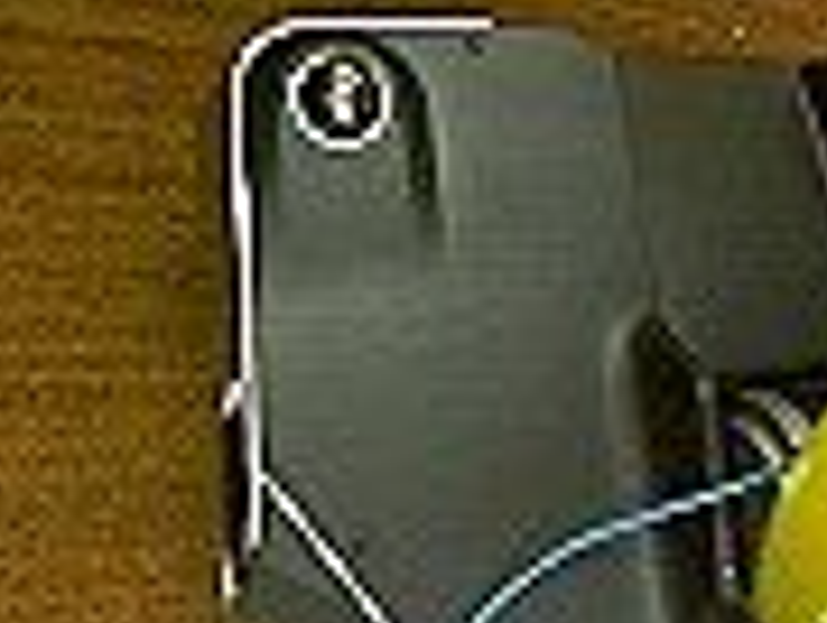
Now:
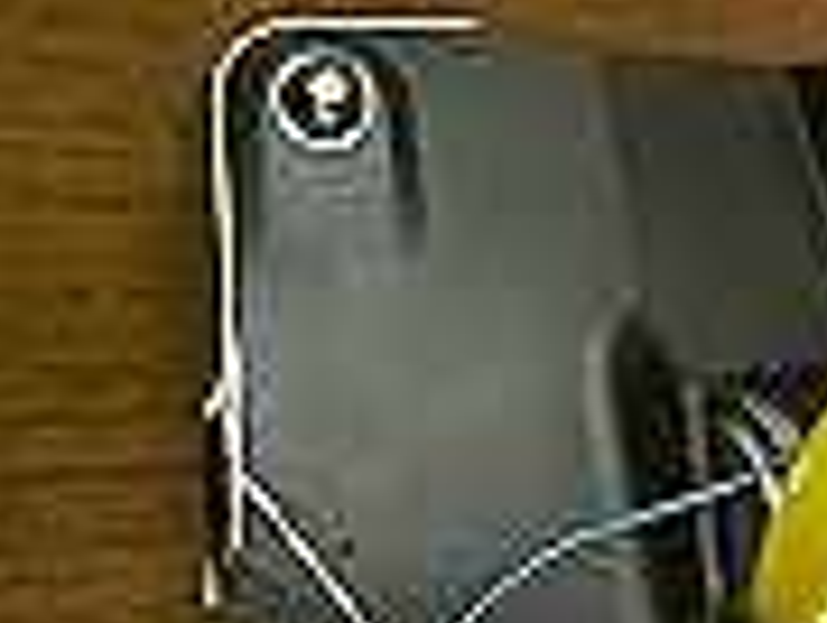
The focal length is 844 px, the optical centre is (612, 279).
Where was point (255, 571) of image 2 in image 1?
[274, 568]
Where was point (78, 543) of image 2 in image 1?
[99, 539]
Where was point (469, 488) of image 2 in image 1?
[486, 486]
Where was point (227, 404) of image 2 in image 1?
[246, 403]
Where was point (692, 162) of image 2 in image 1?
[704, 159]
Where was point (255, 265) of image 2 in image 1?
[273, 265]
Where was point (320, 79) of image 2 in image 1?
[339, 79]
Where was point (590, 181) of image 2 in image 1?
[604, 180]
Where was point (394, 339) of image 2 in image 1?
[412, 338]
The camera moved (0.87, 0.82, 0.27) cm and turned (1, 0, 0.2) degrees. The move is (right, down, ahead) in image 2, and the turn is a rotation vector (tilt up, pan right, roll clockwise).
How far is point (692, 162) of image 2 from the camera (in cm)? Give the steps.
In image 1: (704, 159)
Lens distortion: small
With the camera's turn undone = (704, 159) rotated by (-1, 0, -0.2) degrees = (703, 174)
Shift in y = 174 - 162 = 12 px
Pixels from centre = 174 - 279 = -105 px
Depth = (focal length * move down - pixels from centre * move ahead) / shift = (844 * 0.82 - (-105) * 0.27) / 12 = (692.08 - (-28.35)) / 12 = 720.43 / 12 = 60.0 cm
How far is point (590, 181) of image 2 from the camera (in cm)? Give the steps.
In image 1: (604, 180)
Lens distortion: small
With the camera's turn undone = (604, 180) rotated by (-1, 0, -0.2) degrees = (604, 195)
Shift in x = 604 - 590 = 14 px
Pixels from centre = 604 - 612 = -8 px
Depth = (focal length * move right - pixels from centre * move ahead) / shift = (844 * 0.87 - (-8) * 0.27) / 14 = (734.28 - (-2.16)) / 14 = 736.44 / 14 = 52.6 cm
